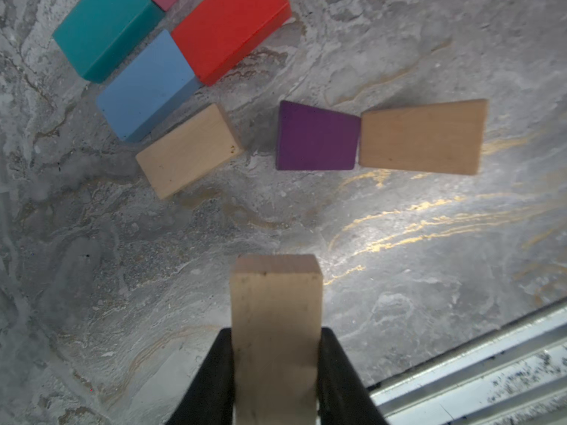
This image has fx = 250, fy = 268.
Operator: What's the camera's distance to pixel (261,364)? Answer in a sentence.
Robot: The camera is 84 millimetres from pixel (261,364).
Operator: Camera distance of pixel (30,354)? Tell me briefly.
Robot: Roughly 215 millimetres.
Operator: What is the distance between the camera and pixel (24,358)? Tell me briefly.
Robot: Depth: 217 millimetres.
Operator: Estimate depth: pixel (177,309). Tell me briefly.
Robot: Depth: 187 millimetres.
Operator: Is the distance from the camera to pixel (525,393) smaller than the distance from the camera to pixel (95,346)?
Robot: yep
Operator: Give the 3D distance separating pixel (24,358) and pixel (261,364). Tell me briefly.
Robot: Looks like 265 millimetres.
